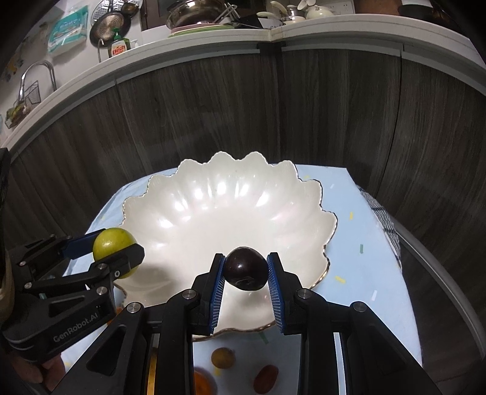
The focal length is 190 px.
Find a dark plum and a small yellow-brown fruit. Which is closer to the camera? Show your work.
Dark plum: pixel (246, 269), depth: about 9.8 cm
Small yellow-brown fruit: pixel (223, 357), depth: about 13.4 cm
Compare the depths: 9.8 < 13.4
Answer: dark plum
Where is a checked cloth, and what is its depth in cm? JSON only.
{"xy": [384, 218], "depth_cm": 25.0}
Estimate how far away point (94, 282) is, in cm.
7.9
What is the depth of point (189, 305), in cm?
6.6
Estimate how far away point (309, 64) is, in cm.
33.1
